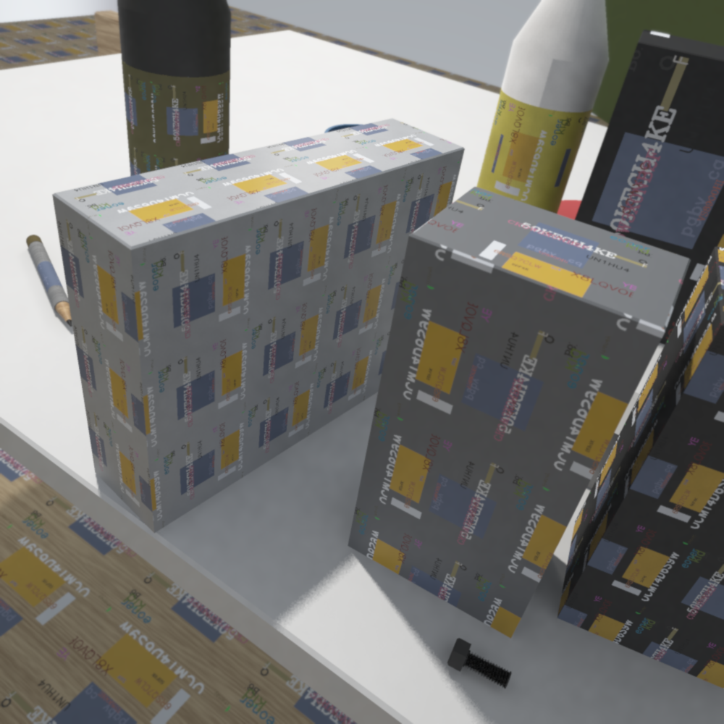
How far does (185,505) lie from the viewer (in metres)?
0.343

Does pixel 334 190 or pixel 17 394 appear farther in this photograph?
pixel 17 394

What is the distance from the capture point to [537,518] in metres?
0.271

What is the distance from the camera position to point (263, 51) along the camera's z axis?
1.138 meters

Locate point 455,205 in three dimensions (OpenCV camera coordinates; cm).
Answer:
(3.7, -6.2, 26.3)

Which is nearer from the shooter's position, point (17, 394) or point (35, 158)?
point (17, 394)

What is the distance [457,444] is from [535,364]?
5.5cm

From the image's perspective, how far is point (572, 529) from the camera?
37.6 centimetres

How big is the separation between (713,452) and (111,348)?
0.244 m

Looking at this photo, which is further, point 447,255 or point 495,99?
point 495,99

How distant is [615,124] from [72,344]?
1.348 ft

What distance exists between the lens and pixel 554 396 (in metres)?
0.239

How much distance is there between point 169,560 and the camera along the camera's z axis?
1.106 feet

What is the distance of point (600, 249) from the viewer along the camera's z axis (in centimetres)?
24.9

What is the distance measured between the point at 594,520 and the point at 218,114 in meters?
0.375

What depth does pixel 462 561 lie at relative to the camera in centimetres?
30.6

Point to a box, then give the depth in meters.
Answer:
[502, 394], 0.250 meters

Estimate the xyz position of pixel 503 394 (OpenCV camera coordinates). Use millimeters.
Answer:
(53, 12, 250)
